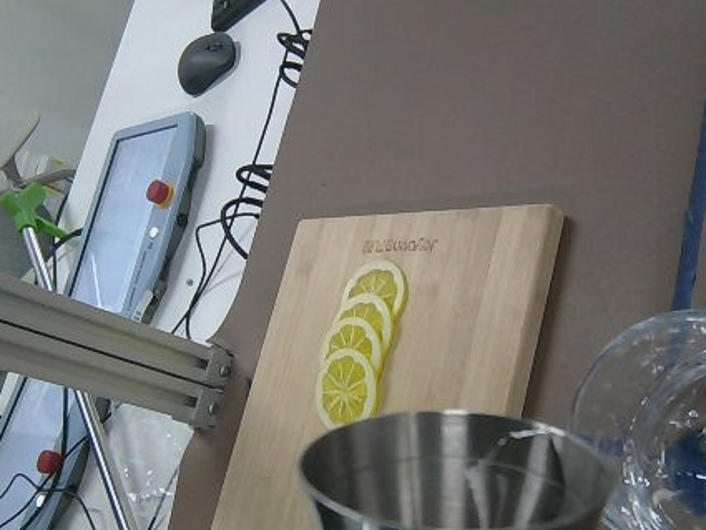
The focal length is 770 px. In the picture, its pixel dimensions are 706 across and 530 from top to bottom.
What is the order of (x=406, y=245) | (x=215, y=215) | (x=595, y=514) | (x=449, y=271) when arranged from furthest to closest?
(x=215, y=215)
(x=406, y=245)
(x=449, y=271)
(x=595, y=514)

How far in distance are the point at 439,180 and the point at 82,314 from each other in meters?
0.277

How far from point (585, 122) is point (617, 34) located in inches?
2.46

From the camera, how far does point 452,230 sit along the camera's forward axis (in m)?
0.523

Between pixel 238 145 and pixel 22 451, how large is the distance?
1.649ft

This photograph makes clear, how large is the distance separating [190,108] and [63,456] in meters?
0.499

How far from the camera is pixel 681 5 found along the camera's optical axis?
0.479 metres

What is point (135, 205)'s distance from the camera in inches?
42.31

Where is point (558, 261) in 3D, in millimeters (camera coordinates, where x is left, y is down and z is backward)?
(-127, -2, -472)

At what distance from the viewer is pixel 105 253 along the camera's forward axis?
1.086 m

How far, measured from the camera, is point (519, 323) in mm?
458

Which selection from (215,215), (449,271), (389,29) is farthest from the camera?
(215,215)

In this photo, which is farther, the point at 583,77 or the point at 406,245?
the point at 406,245

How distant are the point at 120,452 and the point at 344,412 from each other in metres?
0.472

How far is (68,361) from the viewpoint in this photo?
1.841 feet

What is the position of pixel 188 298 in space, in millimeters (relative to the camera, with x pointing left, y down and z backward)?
(198, 41, -943)

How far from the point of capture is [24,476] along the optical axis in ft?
3.247

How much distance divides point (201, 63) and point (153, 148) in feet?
0.440

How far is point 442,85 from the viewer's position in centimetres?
60.6

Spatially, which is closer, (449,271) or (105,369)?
(449,271)

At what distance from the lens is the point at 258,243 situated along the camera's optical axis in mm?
700

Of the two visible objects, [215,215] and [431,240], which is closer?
[431,240]

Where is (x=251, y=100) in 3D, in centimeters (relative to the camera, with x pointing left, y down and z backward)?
(12.8, -20.8, -100.6)
